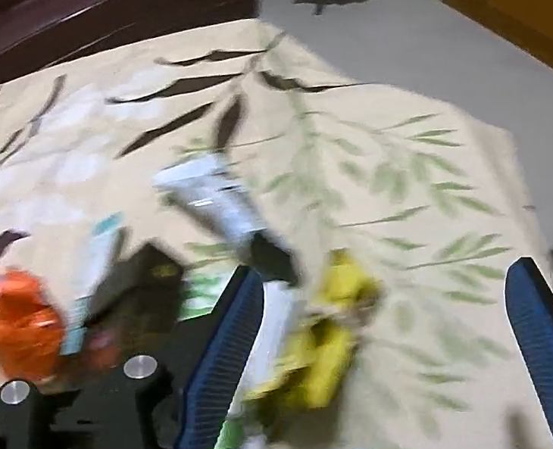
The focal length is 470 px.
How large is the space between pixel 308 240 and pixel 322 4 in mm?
1902

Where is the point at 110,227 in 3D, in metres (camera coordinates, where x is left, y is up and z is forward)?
(0.097, -0.004, 0.258)

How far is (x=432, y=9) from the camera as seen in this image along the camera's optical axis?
1681 mm

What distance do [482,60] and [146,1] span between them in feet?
4.007

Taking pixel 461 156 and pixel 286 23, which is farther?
pixel 286 23

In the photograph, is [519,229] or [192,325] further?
[519,229]

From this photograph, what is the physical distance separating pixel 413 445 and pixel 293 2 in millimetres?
2074

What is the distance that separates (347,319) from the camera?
0.583ft

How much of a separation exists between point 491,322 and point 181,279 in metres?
0.125

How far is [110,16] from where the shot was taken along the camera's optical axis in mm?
1474

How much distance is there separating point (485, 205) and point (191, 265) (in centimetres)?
15.1

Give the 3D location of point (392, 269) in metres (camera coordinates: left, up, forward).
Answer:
(-0.052, -0.021, 0.205)

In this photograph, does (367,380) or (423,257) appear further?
(423,257)

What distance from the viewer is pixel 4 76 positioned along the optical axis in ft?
4.439

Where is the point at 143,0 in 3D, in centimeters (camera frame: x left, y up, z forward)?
(52.2, 78.0, 151.1)

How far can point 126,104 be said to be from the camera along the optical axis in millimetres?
374

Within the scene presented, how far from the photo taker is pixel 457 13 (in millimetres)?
1625

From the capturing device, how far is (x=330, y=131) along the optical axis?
28.3 centimetres

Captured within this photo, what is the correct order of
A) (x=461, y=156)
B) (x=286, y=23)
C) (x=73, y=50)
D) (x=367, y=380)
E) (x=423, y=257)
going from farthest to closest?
(x=286, y=23) → (x=73, y=50) → (x=461, y=156) → (x=423, y=257) → (x=367, y=380)

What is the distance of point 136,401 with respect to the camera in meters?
0.075

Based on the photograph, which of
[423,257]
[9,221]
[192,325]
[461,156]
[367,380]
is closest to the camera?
[192,325]

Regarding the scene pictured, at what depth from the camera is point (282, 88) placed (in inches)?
13.75

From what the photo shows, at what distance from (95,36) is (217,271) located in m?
1.557
